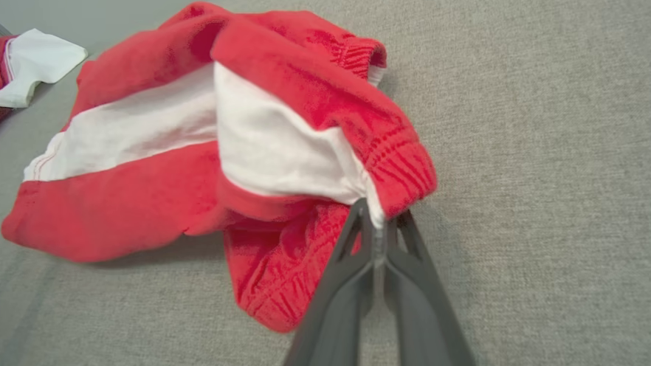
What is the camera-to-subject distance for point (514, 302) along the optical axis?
4.82 inches

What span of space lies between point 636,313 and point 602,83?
98mm

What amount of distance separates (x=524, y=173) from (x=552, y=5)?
10.8 centimetres

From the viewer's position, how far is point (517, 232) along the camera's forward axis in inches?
5.21

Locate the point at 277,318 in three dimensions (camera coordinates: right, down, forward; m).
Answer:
(-0.017, 0.050, 0.136)

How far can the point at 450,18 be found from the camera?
0.20 meters

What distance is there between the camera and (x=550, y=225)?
12.8 centimetres

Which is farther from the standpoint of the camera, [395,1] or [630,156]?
[395,1]

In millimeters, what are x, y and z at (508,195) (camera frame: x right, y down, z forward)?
(74, 5, 140)

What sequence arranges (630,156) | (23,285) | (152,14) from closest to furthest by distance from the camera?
(630,156) → (23,285) → (152,14)

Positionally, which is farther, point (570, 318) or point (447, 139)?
point (447, 139)

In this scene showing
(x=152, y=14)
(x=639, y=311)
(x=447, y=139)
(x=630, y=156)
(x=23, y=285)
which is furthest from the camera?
(x=152, y=14)

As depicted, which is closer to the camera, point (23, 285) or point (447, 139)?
point (447, 139)

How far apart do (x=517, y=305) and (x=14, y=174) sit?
1.332 feet

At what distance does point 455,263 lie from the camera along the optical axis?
0.449ft

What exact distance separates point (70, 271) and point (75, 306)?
0.085ft

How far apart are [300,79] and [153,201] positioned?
99 mm

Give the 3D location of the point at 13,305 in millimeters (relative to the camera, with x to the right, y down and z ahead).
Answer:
(-197, 77, 245)

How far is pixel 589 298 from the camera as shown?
0.11 meters

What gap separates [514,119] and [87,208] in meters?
0.21

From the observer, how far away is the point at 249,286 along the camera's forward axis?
14.7 cm

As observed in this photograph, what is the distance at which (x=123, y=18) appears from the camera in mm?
795

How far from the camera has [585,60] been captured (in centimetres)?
15.5
